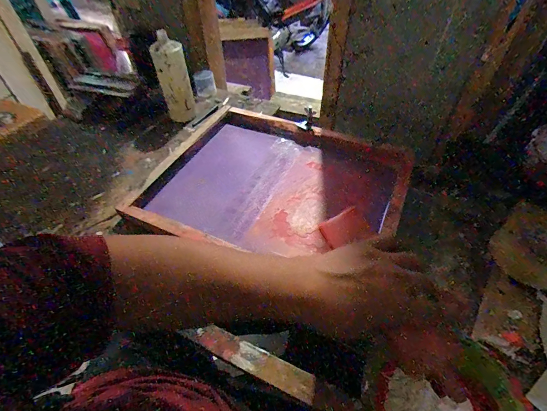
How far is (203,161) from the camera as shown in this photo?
78.1 centimetres

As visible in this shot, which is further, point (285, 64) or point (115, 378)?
point (285, 64)

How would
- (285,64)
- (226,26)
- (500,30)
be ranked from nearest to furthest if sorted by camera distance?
(500,30), (226,26), (285,64)

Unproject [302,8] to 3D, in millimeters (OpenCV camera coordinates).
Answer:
(215, -1463, 2255)

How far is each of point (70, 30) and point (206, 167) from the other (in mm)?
1533

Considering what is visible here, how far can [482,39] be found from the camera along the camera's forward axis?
637 mm

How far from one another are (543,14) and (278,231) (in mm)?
658

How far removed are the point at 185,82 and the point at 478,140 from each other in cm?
73.2

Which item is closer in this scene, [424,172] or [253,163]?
[424,172]

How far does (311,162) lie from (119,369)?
22.64 inches

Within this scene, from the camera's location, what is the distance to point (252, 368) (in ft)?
1.535

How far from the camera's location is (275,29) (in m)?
2.216

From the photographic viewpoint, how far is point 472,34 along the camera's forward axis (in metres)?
0.639

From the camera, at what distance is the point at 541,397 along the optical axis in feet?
1.396

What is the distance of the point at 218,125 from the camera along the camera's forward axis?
0.843 m

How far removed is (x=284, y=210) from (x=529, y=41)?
0.598m

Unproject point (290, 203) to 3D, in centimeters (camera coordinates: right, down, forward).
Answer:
(3.7, -0.5, 67.6)

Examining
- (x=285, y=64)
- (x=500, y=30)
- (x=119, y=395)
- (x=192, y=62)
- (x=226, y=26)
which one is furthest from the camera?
(x=285, y=64)

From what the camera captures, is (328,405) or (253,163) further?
(253,163)

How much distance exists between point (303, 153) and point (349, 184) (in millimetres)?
178

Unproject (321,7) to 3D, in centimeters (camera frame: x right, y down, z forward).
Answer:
(37.2, -153.3, 235.3)

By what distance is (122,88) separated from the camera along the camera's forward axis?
0.893 m

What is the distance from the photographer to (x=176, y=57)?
78.3 cm
